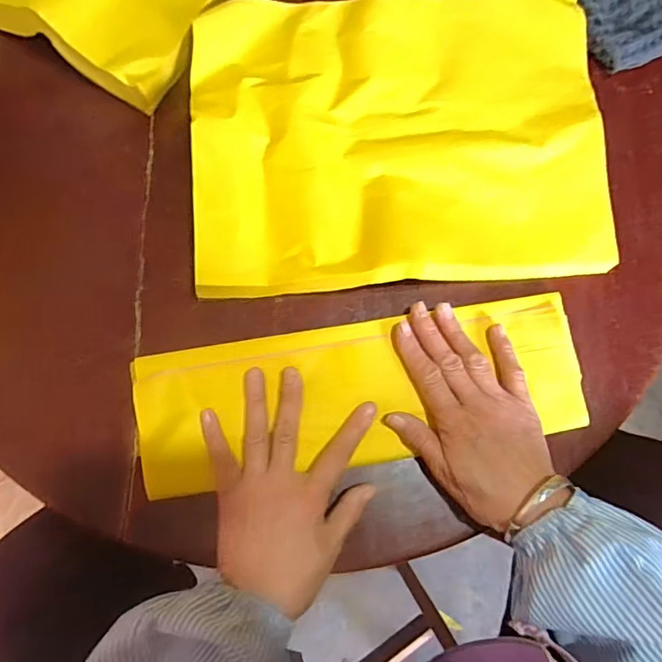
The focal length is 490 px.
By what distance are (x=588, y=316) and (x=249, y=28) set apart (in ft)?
1.265

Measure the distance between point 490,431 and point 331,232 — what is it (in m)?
0.200

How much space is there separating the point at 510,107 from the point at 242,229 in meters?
0.260

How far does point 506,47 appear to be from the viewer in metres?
0.458

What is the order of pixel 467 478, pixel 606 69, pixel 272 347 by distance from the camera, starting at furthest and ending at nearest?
pixel 606 69 → pixel 272 347 → pixel 467 478

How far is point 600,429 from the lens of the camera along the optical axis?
0.416 metres

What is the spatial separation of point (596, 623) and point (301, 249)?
1.079 ft

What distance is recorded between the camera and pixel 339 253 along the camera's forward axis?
407 millimetres

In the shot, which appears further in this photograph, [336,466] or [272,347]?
[272,347]

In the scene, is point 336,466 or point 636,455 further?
point 636,455

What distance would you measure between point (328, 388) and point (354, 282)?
0.295 feet

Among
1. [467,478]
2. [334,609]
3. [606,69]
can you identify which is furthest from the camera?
[334,609]

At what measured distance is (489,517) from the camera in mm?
359

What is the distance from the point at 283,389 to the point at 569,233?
271 mm

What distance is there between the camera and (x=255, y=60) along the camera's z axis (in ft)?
1.441

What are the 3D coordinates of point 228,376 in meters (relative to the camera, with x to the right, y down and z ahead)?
(-0.085, 0.038, 0.399)

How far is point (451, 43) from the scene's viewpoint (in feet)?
1.505

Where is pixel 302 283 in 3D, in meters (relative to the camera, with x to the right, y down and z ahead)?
(-0.025, -0.038, 0.407)

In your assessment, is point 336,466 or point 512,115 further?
point 512,115

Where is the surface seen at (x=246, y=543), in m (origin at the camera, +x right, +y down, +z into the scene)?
(-0.061, 0.151, 0.340)

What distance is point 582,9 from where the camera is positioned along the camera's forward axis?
47.1cm

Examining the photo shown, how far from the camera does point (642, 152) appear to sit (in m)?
0.466

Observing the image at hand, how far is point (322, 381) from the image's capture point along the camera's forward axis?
16.10 inches
